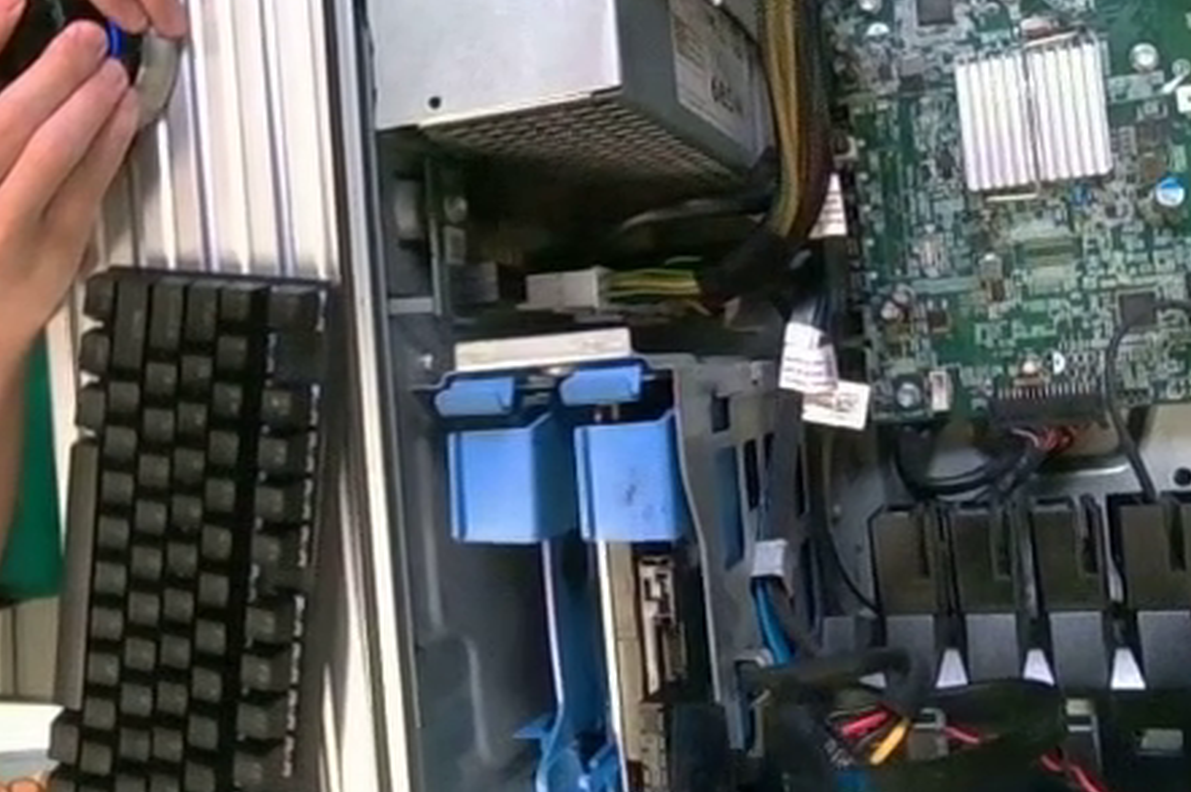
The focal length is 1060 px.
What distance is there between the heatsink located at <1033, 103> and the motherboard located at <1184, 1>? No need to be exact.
5 centimeters.
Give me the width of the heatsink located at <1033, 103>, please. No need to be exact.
4 centimeters.
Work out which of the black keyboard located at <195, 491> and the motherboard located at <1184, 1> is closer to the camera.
The motherboard.
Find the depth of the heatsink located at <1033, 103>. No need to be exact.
33 centimeters.
